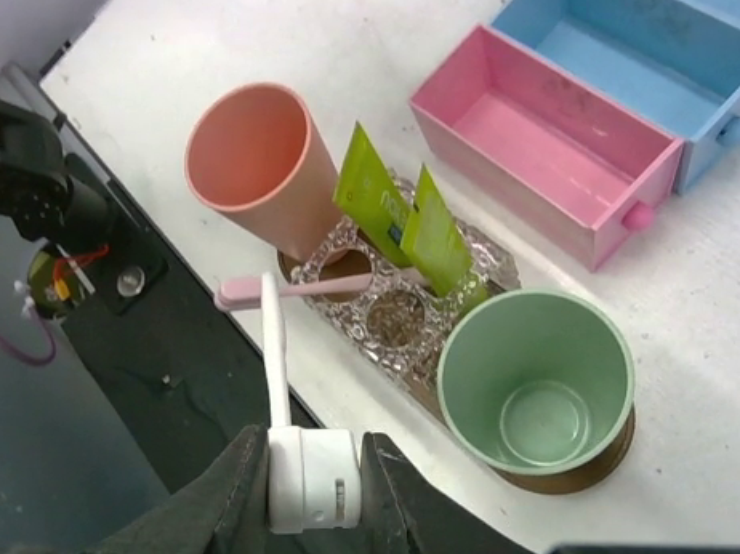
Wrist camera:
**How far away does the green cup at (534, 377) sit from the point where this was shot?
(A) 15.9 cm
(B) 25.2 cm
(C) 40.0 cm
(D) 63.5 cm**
(C) 40.0 cm

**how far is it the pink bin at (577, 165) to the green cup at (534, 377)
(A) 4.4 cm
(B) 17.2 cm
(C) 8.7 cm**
(B) 17.2 cm

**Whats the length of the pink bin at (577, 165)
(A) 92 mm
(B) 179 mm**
(B) 179 mm

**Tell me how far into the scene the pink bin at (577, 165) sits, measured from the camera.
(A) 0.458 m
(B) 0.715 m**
(A) 0.458 m

